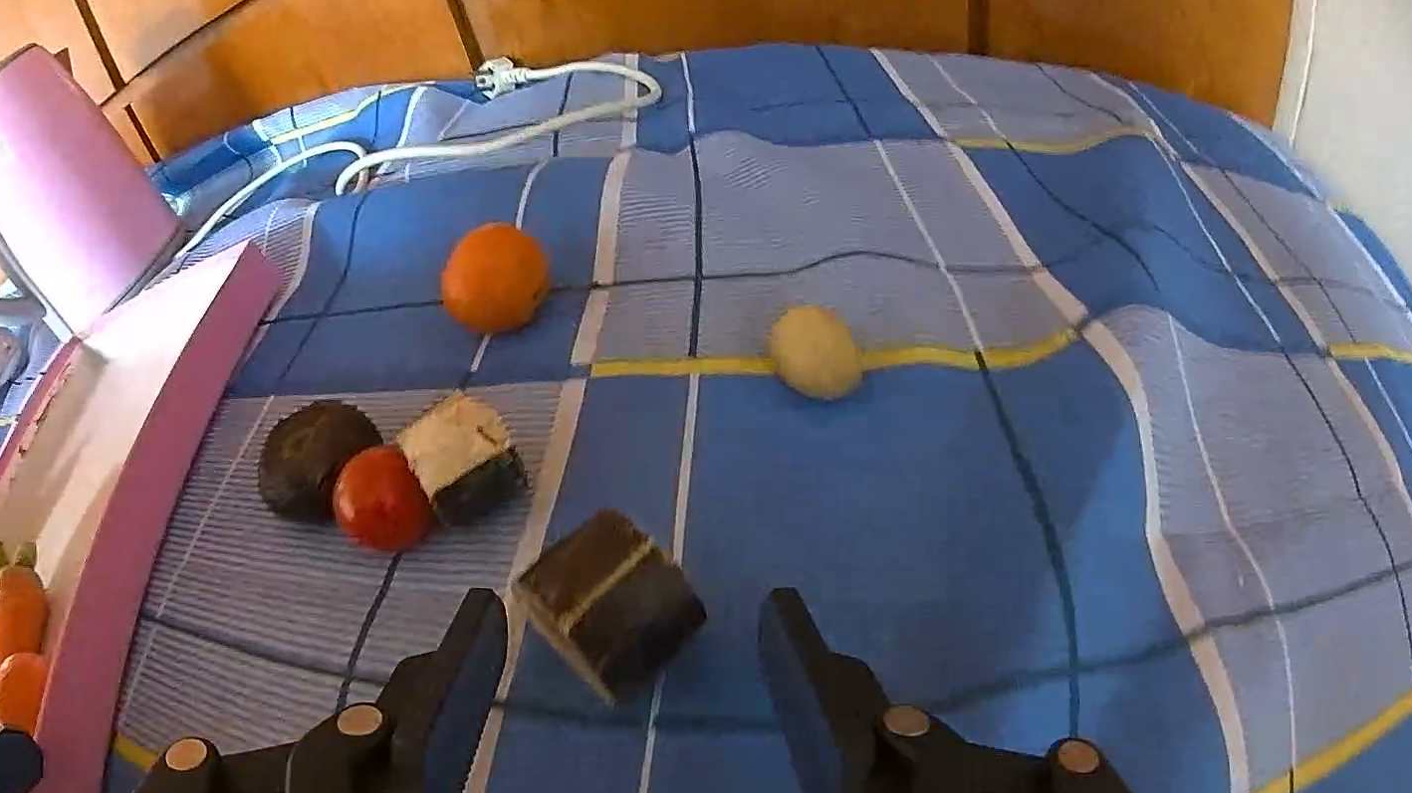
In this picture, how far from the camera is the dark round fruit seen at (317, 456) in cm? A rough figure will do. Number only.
16

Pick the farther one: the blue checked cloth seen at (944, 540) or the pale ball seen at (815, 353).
pale ball

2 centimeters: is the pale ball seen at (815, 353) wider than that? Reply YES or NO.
YES

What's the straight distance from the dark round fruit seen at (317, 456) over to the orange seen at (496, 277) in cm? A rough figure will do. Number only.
8

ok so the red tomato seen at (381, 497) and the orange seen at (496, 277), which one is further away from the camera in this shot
orange

